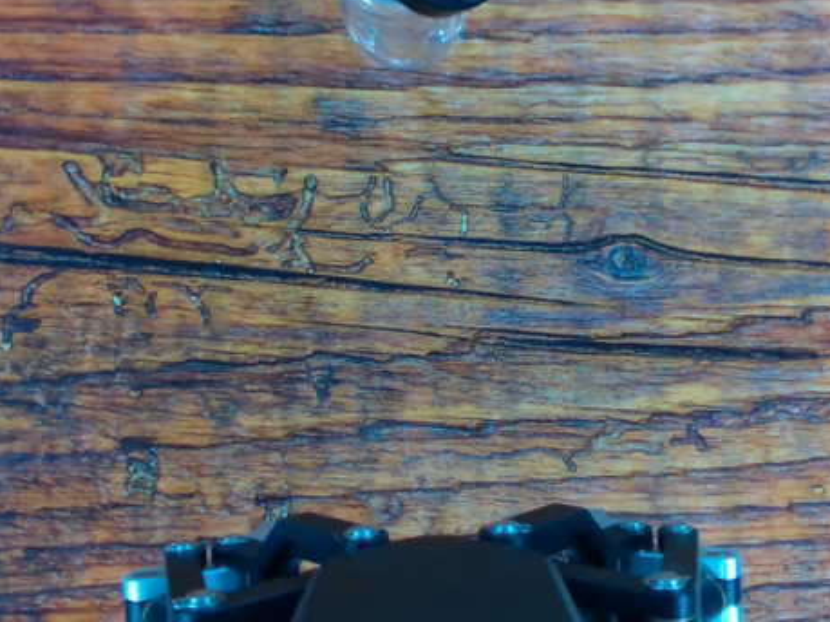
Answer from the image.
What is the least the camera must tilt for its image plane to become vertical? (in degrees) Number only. 88
